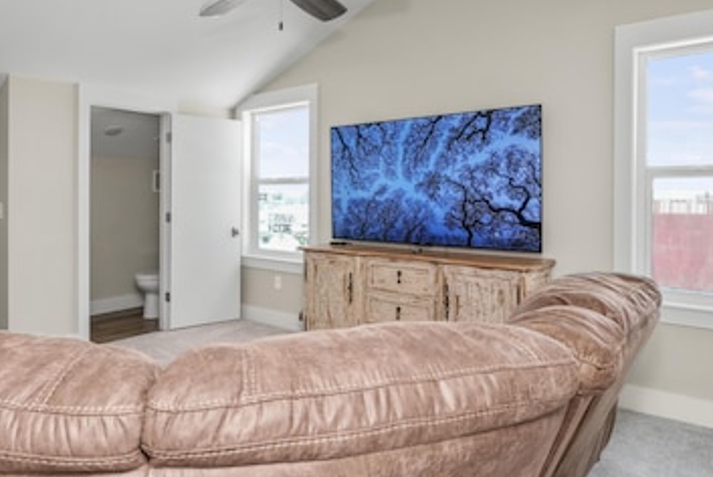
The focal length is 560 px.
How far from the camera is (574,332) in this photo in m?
1.27

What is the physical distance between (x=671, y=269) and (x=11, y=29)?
4.45m

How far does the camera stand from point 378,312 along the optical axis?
4.19 meters

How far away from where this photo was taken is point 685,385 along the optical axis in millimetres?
3555

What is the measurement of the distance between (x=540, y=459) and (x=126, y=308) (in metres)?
5.58

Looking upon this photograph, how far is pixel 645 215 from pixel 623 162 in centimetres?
34

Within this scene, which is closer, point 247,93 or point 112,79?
point 112,79

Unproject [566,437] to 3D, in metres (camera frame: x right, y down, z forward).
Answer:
(0.48, 0.47, 1.46)

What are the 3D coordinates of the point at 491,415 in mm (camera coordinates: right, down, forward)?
(218, 293, 1015)

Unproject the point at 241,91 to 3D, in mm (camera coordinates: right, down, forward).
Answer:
(-1145, -1438, 5316)

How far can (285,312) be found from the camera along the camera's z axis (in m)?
5.33

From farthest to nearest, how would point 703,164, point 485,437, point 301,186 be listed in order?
point 301,186 > point 703,164 > point 485,437

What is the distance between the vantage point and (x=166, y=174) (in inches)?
194

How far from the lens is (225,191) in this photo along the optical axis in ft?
17.6

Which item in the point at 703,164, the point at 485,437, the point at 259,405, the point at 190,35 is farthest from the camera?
the point at 190,35

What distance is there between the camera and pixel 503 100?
405 centimetres

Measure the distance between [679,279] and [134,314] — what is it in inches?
188

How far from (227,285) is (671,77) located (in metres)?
3.91

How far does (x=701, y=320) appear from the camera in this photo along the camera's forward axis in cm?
348

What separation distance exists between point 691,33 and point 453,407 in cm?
326

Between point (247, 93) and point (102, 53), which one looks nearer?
point (102, 53)

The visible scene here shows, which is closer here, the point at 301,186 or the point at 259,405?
the point at 259,405

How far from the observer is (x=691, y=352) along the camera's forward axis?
353 cm
